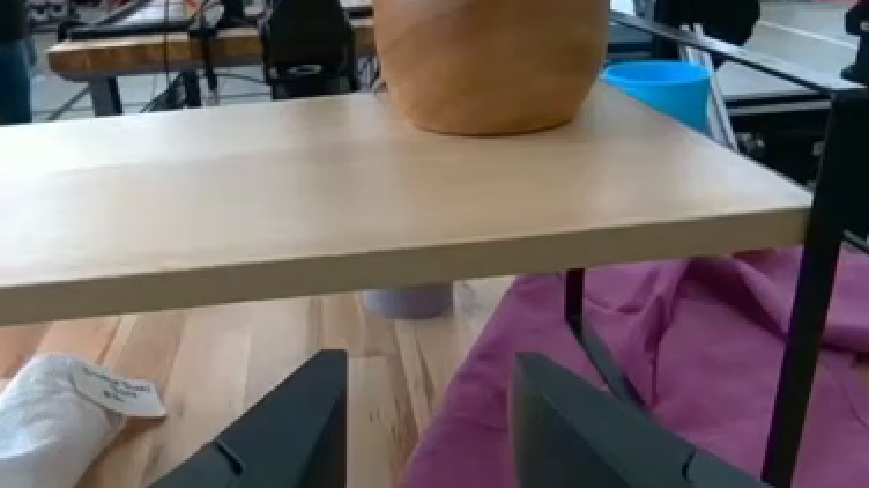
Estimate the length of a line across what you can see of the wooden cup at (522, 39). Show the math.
Actual size: about 9.1 cm
Edge pixels: (375, 46), (609, 36)
Apparent size = sqrt((609 - 375)^2 + (46 - 36)^2) = 234 px
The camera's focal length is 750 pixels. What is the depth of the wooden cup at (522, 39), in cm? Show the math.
Depth = focal length * actual size / apparent size = 750 * 9.1 / 234 = 29.2 cm
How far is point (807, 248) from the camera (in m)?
0.22
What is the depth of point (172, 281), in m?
0.21
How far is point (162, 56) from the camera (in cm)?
176.7
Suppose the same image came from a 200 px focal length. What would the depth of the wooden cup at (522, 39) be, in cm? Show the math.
Depth = focal length * actual size / apparent size = 200 * 9.1 / 234 = 7.8 cm
